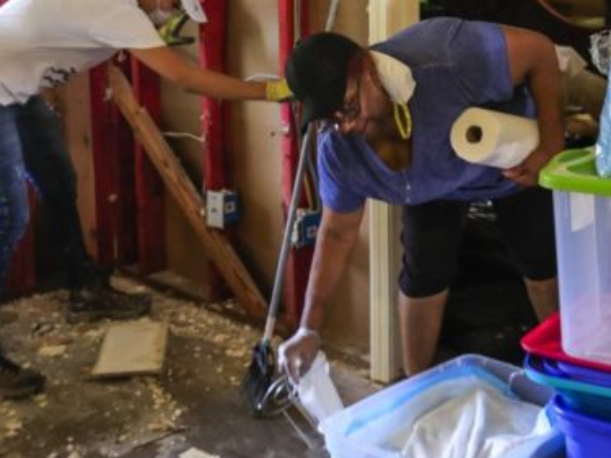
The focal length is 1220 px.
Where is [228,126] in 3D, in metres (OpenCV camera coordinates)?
(-0.25, -0.34, 4.06)

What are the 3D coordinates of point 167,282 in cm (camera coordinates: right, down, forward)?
(-50, 20, 447)

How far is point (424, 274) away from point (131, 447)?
2.96ft

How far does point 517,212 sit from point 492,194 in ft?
0.34

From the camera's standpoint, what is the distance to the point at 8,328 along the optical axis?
13.5 ft

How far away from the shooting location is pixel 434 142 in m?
2.78

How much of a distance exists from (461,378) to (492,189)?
0.47 m

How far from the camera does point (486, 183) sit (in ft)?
9.53

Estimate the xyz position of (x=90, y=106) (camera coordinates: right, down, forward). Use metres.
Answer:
(-0.77, -0.44, 4.39)

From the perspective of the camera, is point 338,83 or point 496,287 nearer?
point 338,83

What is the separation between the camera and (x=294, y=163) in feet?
12.3

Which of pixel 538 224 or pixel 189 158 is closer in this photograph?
pixel 538 224

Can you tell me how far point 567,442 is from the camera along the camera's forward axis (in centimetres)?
238

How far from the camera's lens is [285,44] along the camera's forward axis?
3682 mm

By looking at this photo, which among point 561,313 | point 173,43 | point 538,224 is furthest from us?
point 173,43

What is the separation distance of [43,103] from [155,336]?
83 cm

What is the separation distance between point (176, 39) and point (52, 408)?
48.5 inches

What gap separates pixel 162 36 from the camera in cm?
377

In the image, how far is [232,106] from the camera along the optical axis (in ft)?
13.3

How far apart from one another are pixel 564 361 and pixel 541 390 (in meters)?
0.45

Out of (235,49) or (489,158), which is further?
(235,49)

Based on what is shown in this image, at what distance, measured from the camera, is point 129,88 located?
4.27 metres

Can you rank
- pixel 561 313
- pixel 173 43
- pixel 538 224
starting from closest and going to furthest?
pixel 561 313, pixel 538 224, pixel 173 43
